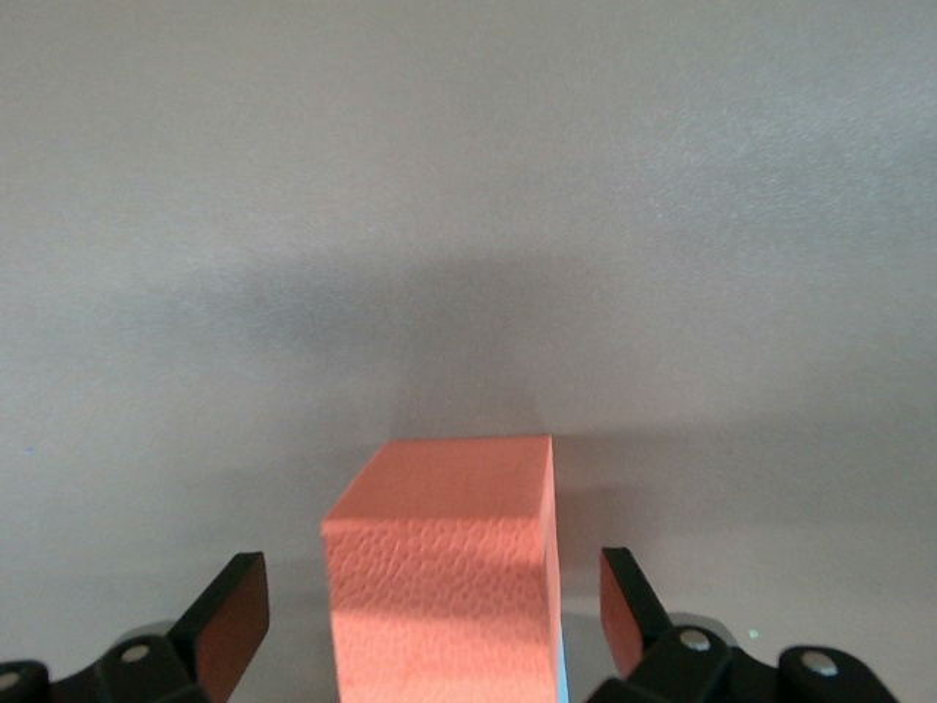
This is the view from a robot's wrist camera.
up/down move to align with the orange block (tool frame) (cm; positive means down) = -2
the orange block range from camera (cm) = 14
